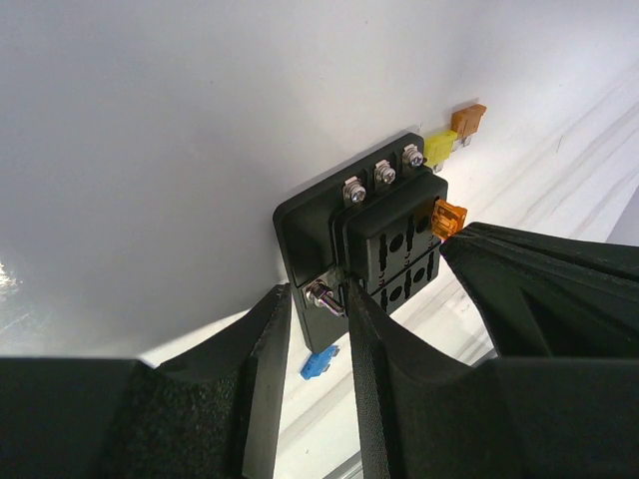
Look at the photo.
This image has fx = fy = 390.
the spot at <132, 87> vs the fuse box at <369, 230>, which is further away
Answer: The fuse box at <369, 230>.
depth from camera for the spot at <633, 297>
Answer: 104 mm.
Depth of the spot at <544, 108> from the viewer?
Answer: 214 mm.
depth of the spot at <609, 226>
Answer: 502 mm.
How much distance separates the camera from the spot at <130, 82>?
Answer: 83 mm.
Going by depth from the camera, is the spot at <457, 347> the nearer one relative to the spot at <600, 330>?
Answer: Nope.
